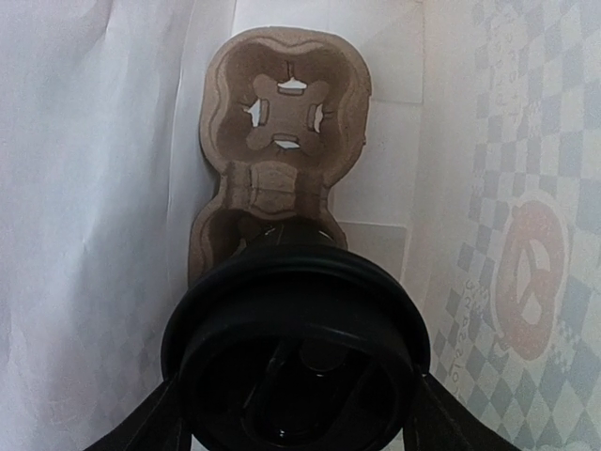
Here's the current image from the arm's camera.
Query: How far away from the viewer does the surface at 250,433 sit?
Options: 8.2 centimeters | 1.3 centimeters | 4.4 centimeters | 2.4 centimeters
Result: 8.2 centimeters
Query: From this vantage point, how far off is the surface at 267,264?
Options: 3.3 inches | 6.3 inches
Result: 3.3 inches
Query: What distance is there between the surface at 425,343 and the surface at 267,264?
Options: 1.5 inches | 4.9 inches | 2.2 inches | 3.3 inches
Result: 2.2 inches
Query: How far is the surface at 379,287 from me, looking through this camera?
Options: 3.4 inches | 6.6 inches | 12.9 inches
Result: 3.4 inches
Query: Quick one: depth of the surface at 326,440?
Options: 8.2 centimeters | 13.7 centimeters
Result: 8.2 centimeters
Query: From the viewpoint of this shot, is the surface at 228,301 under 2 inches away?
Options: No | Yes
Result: No
